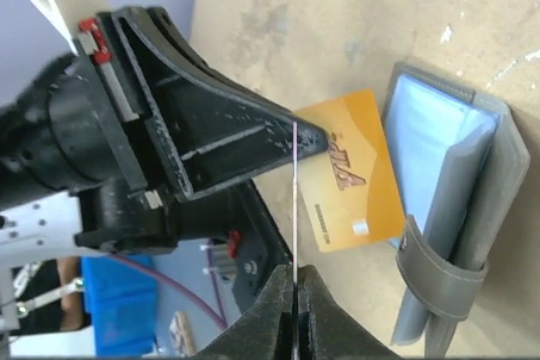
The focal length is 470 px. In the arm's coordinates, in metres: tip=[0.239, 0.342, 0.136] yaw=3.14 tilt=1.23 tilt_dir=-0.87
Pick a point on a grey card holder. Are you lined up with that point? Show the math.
Grey card holder: at (441, 285)
Going straight down, the gripper lands at: (424, 258)
Gap right in the picture ~ 0.007 m
Gap up in the picture ~ -0.009 m
Picture right, in the arm's axes = (cos(yaw), sin(yaw)) = (cos(3.14), sin(3.14)) = (-1.000, 0.002)
Picture up, in the arm's axes = (-sin(yaw), cos(yaw)) = (-0.002, -1.000)
Move = gap right * picture right + gap up * picture up = 0.007 * (-1.000, 0.002) + (-0.009) * (-0.002, -1.000) = (-0.007, 0.009) m
Goal = tip + move = (0.239, 0.342) + (-0.007, 0.009) = (0.232, 0.351) m
Distance to move = sqrt((-0.007)**2 + 0.009**2) = 0.011 m
Lined up (within 0.02 m)? 0.011 < 0.02, so yes
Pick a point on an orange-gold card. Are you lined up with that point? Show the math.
Orange-gold card: at (348, 187)
Going straight down, the gripper lands at: (424, 258)
Gap right in the picture ~ -0.093 m
Gap up in the picture ~ 0.025 m
Picture right, in the arm's axes = (cos(yaw), sin(yaw)) = (cos(3.14), sin(3.14)) = (-1.000, 0.002)
Picture up, in the arm's axes = (-sin(yaw), cos(yaw)) = (-0.002, -1.000)
Move = gap right * picture right + gap up * picture up = -0.093 * (-1.000, 0.002) + 0.025 * (-0.002, -1.000) = (0.093, -0.025) m
Goal = tip + move = (0.239, 0.342) + (0.093, -0.025) = (0.332, 0.317) m
Distance to move = sqrt(0.093**2 + (-0.025)**2) = 0.096 m
Lined up (within 0.02 m)? 0.096 >= 0.02, so no
